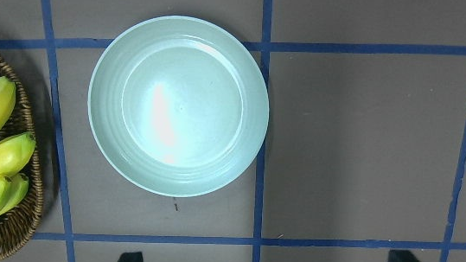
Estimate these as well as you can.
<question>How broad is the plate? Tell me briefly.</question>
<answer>19.8 cm or so.</answer>
